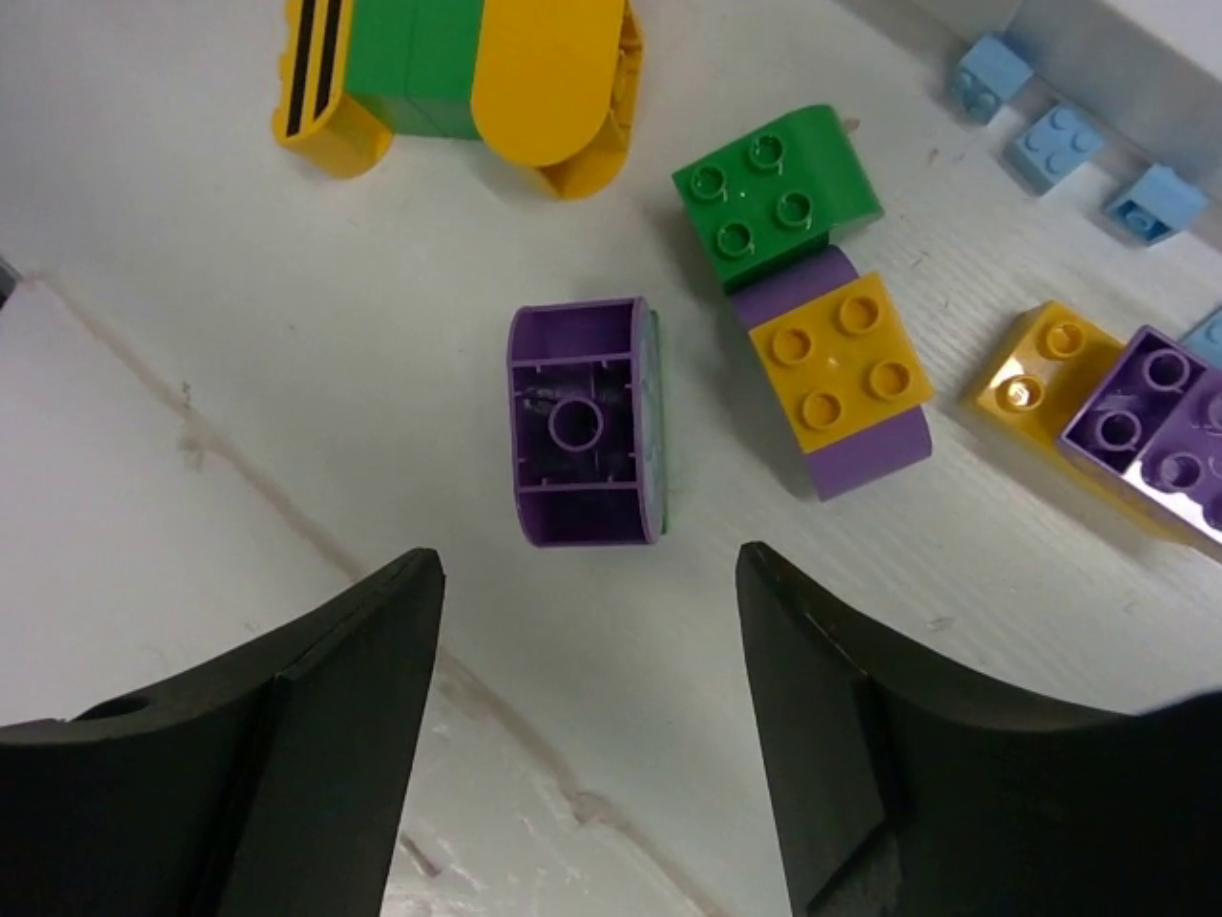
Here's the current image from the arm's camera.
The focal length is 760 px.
**Question:** Would a block dropped immediately to the image-left of the green brick at (778, 191) crowd the space between the green brick at (778, 191) and the purple lego at (583, 358)?
**Answer:** Yes.

**Question:** Someone named the side of the purple lego at (583, 358) that the purple brick at (892, 444) is on and got it right. Which side did they name, left or right?
**Answer:** Right.

**Question:** Which way should I slide the picture under the crop box to centre the purple brick at (892, 444), right or left?
**Answer:** Left.

